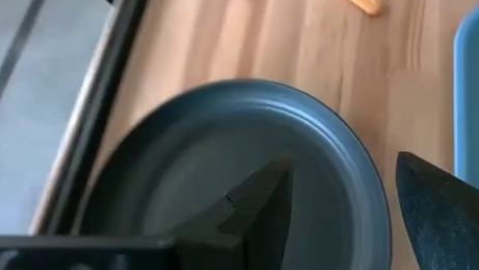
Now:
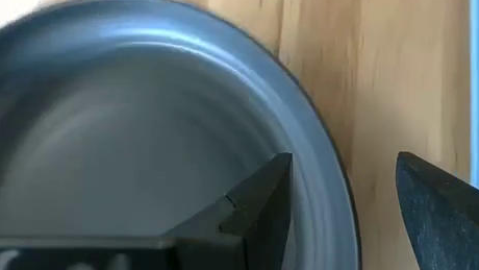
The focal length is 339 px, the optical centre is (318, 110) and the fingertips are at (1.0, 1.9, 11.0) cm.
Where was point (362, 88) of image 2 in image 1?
[390, 142]
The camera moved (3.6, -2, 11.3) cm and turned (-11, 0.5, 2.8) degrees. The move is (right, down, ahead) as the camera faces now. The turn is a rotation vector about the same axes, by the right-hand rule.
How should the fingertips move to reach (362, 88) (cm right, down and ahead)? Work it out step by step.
Same point in image 1: (390, 142)
Lens distortion: small
With the camera's turn undone = (390, 142) rotated by (11, -0.5, -2.8) degrees = (387, 73)
Disparity in x = 387 − 362 = 25 px
Pixels from centre = 387 − 318 = 69 px
Depth = (focal length × move right − pixels from centre × move ahead) / disparity = (339 × 3.6 − 69 × 11.3) / 25 = (1220.4 − 779.7) / 25 = 440.7 / 25 = 17.6 cm
Right of the camera = (x − centre x) × depth / focal length = (362 − 318) × 17.6 / 339 = 2.3 cm
Down from the camera = (y − centre y) × depth / focal length = (88 − 110) × 17.6 / 339 = -1.1 cm
Offset = (right, down, depth) − fingertips = (2.3, -1.1, 17.6) − (1.0, 1.9, 11.0) = (1.3, -3.0, 6.6) cm
If I closed now, would that point be between the fingertips? no
